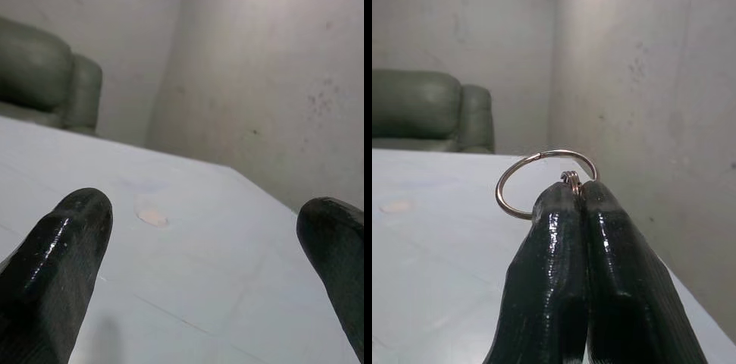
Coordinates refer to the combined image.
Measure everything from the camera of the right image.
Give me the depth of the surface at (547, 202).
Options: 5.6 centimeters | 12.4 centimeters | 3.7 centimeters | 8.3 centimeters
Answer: 8.3 centimeters
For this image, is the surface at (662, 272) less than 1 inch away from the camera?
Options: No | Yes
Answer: No
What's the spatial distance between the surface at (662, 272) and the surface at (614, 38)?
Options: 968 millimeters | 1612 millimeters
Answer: 968 millimeters
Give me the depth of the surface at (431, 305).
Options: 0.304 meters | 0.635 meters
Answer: 0.304 meters
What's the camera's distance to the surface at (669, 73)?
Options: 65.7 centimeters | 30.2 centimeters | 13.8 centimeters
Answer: 65.7 centimeters
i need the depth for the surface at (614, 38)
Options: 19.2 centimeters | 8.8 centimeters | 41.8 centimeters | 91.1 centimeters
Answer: 91.1 centimeters
